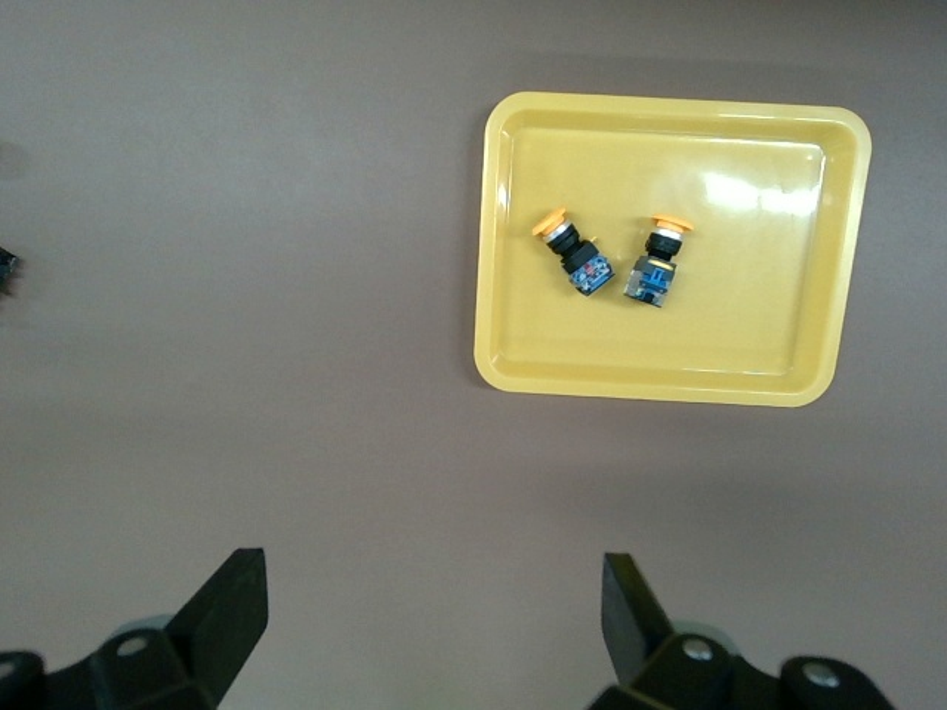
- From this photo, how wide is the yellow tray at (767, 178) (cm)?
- 32.8 cm
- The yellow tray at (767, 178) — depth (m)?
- 0.520 m
